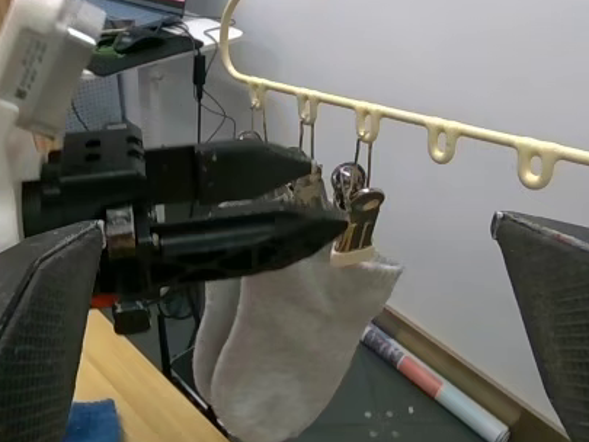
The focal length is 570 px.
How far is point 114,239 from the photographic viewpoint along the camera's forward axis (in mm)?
172

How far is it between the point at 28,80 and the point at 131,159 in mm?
44

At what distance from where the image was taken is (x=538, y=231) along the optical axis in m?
0.10

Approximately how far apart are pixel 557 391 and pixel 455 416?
116.4cm

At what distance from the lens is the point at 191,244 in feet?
0.60

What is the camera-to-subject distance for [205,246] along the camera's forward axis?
0.605 ft

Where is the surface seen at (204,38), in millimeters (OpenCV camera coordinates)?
(-181, -365, 1110)

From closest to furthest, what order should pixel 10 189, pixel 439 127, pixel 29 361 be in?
pixel 29 361
pixel 10 189
pixel 439 127

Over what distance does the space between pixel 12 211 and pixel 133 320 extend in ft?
0.17

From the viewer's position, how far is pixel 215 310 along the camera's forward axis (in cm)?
31.1

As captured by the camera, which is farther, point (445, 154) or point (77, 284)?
point (445, 154)

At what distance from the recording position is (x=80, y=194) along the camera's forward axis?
17.8cm

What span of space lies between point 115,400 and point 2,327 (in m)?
0.37

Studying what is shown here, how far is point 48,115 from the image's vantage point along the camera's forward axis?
165 millimetres

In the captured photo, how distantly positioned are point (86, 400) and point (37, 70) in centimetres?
30.5

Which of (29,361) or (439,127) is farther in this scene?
(439,127)

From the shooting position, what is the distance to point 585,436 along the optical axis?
0.273 ft

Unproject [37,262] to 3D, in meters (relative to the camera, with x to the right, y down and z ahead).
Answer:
(-0.036, 0.006, 0.078)

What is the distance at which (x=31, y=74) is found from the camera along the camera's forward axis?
6.07 inches

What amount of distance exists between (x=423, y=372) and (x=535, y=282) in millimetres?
1144

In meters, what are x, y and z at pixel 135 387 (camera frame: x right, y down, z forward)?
(-0.114, 0.120, 0.413)

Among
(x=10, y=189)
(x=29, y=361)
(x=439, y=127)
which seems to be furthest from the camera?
(x=439, y=127)
